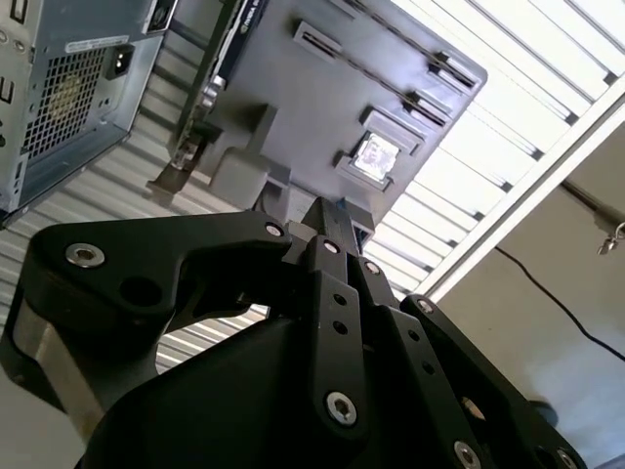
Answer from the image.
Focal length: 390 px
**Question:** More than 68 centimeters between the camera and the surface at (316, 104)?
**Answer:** Nope.

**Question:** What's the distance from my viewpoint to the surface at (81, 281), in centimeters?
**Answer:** 6.4 centimeters from the camera.

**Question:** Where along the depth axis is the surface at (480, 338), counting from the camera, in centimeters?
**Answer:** Close to 160.1 centimeters.

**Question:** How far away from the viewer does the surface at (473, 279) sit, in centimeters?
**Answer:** About 143.1 centimeters from the camera.

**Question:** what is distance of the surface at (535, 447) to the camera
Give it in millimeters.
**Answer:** 77 millimeters or so.

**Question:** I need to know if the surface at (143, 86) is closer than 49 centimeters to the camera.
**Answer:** Yep.

